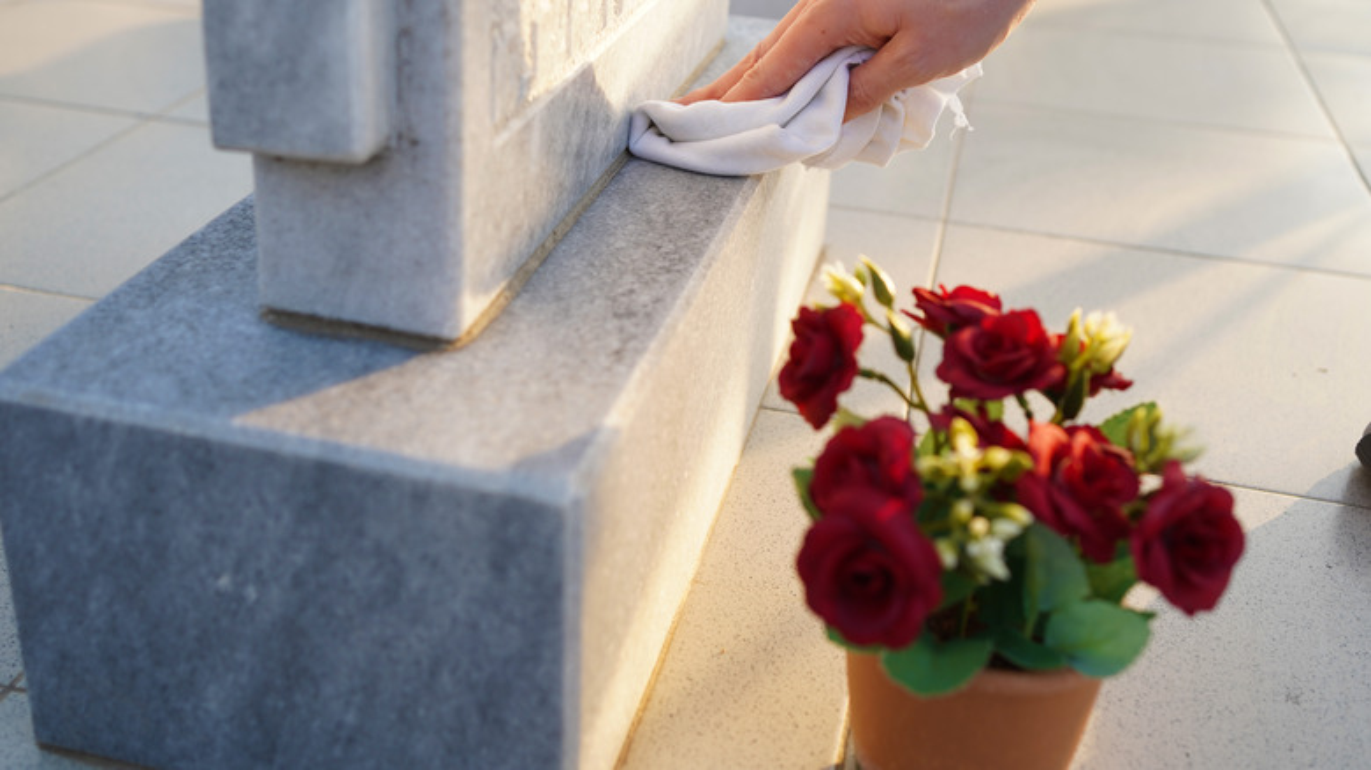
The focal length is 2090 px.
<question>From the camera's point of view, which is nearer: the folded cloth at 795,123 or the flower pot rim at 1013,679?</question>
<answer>flower pot rim</answer>
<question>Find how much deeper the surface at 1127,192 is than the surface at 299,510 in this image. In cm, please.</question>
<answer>90.8</answer>
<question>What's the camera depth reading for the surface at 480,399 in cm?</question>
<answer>104.2</answer>
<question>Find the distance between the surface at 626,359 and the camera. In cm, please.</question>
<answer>107.4</answer>
